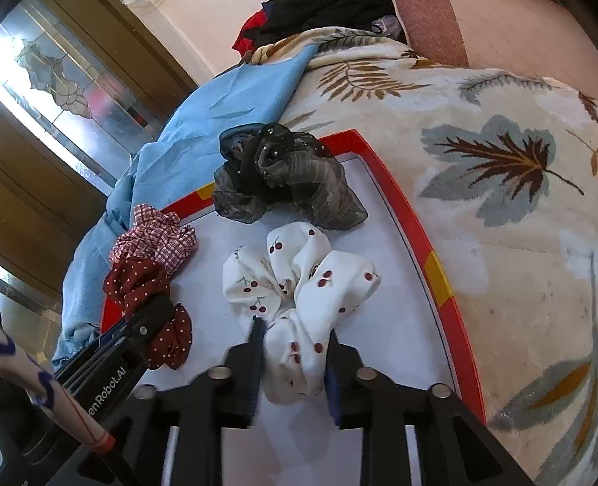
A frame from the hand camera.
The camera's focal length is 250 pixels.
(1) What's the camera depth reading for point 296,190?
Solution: Depth: 12.6 centimeters.
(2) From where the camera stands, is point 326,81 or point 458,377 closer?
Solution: Point 458,377.
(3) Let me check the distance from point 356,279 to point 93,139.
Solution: Looks like 96.2 centimeters.
